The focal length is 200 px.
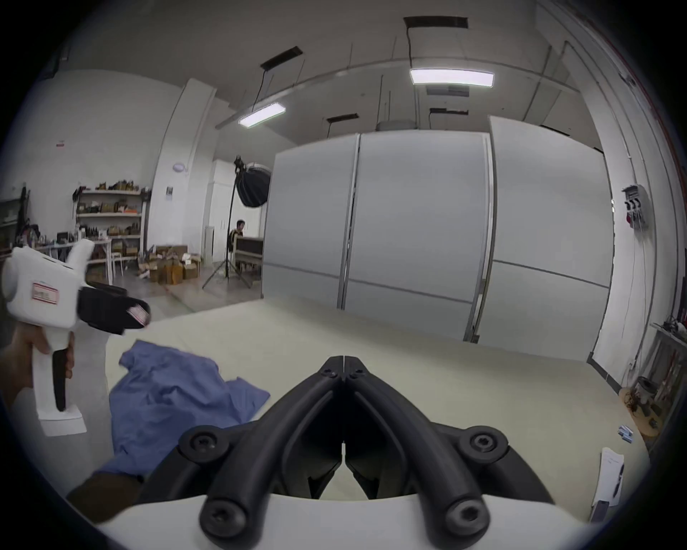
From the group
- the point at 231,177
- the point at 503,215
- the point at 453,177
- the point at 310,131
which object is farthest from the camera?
the point at 310,131

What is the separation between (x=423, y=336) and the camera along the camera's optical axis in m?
0.917

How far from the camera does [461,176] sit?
3.693 feet

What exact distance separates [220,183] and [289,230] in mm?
4842

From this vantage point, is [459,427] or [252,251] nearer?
[459,427]

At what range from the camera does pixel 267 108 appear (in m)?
2.872

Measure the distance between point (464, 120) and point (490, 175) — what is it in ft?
21.334

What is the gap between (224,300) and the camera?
2449mm

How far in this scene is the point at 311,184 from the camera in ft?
5.449

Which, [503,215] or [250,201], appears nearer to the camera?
[503,215]

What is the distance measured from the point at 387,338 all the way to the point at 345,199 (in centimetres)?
111.0

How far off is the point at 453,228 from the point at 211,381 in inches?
56.85

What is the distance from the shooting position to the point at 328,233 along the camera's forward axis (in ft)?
5.319

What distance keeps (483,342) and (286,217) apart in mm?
1924

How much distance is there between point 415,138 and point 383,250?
2.960 ft

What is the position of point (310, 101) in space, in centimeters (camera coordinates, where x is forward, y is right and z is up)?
(494.6, -107.1, 559.5)

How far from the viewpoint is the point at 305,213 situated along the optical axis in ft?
5.620

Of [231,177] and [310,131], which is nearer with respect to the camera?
[231,177]

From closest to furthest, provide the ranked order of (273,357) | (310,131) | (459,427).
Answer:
(459,427), (273,357), (310,131)

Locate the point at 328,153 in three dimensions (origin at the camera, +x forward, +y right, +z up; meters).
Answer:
(1.565, -0.130, 1.065)

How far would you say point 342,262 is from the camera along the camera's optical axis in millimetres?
1581

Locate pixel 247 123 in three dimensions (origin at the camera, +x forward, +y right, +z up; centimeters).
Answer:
(329.5, -208.3, 330.7)

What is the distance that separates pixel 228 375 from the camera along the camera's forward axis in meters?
0.474
